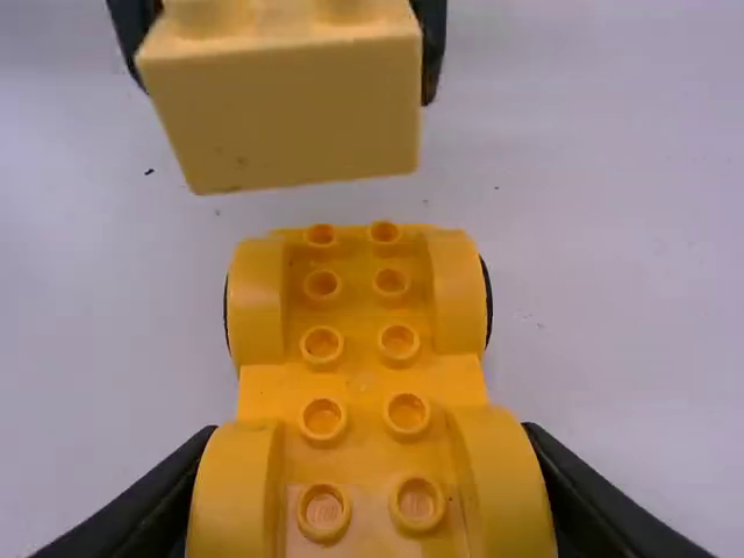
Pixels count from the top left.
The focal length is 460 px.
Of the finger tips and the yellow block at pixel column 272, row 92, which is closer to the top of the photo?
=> the yellow block at pixel column 272, row 92
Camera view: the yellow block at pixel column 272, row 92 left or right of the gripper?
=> left
